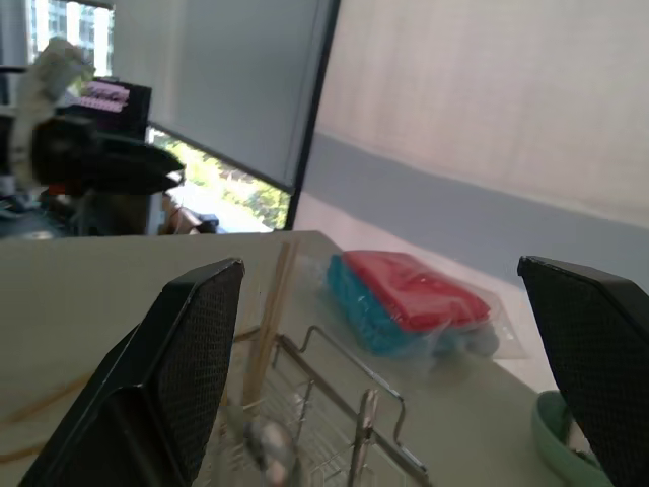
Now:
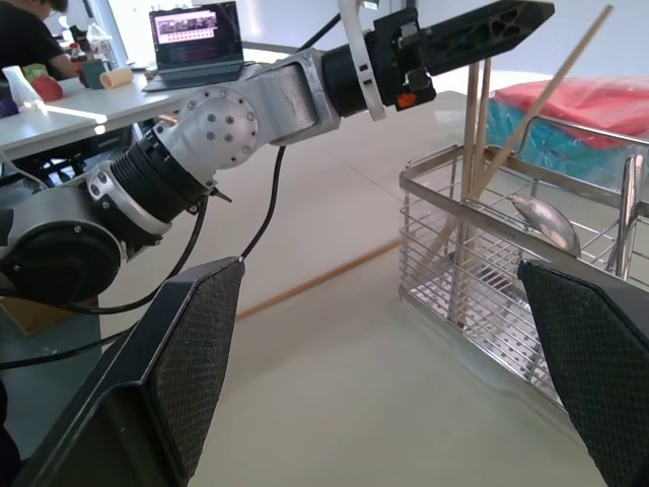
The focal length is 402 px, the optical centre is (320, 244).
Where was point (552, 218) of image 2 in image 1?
[280, 445]
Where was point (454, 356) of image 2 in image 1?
out of view
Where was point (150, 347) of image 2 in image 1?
on the gripper
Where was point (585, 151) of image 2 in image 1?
[394, 330]
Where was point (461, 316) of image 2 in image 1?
out of view
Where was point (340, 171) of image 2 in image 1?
hidden
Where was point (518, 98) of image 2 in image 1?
[357, 265]
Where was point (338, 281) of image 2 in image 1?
hidden
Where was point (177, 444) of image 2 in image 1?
on the gripper
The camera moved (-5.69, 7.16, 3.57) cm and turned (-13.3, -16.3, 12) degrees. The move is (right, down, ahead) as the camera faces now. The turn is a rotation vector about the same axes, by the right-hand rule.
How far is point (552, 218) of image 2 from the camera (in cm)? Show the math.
In image 1: (280, 445)
Lens distortion: small
Without the rotation = (280, 445) rotated by (13.3, 16.3, -12) degrees = (425, 334)
Disparity in x = 425 − 552 = -127 px
Pixels from centre = 425 − 320 = 105 px
Depth = (focal length × move right − pixels from centre × move ahead) ÷ disparity = (402 × (-5.69) − 105 × 3.57) ÷ (-127) = (-2287.38 − 374.85) ÷ (-127) = -2662.23 ÷ (-127) = 21.0 cm
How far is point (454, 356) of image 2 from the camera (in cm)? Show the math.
In image 1: out of view, so can't triangulate
Depth ≈ 33.9 cm
